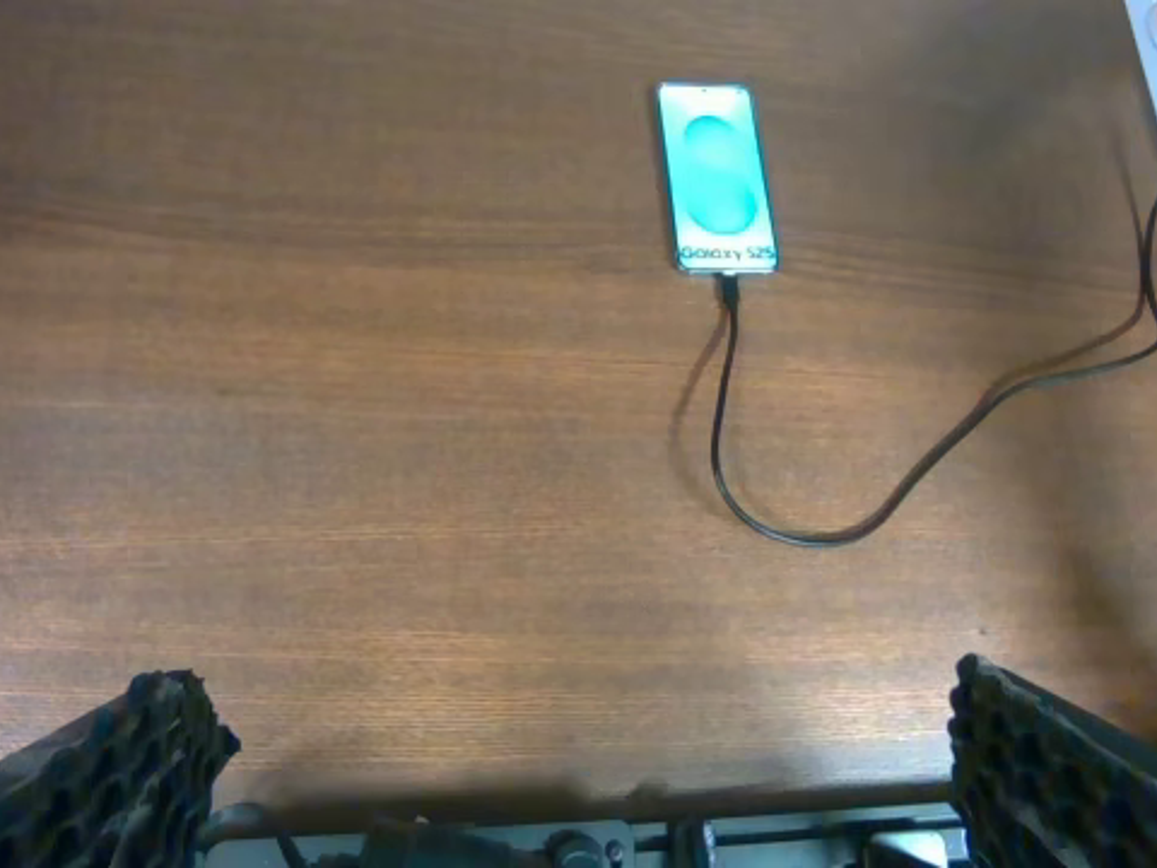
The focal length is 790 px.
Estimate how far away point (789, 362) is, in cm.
50.9
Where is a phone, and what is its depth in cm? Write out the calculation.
Location: (721, 213)
Endpoints: (669, 182), (763, 171)
Size in the image = √((763 - 669)² + (182 - 171)²) = 95 px
True size ≈ 6.8 cm
Depth = focal length × true size / size in the image = 790 × 6.8 / 95 = 56.5 cm
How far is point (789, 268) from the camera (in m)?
0.530
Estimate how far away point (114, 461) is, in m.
0.420
